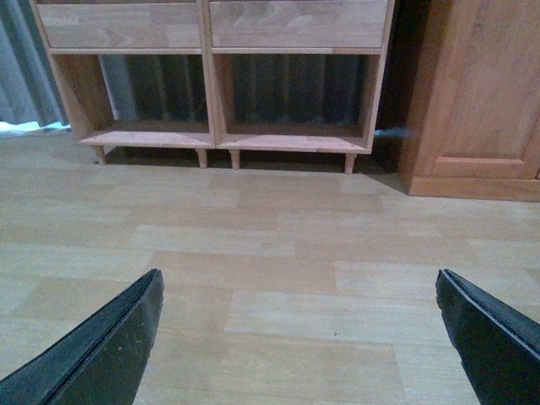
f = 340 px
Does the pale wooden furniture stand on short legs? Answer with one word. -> Yes
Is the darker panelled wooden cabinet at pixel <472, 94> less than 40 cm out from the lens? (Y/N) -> N
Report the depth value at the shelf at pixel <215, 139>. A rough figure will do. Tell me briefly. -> I'd say 129 cm.
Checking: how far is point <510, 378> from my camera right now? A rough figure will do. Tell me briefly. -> 7 cm or so.
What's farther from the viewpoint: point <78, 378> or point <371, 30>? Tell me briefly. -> Probably point <371, 30>.
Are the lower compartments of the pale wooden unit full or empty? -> They look empty.
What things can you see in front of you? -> I can see a pale wooden shelving unit, a darker wooden cabinet, a curtain and a wood-look floor, with my gripper's fingers at the edges.
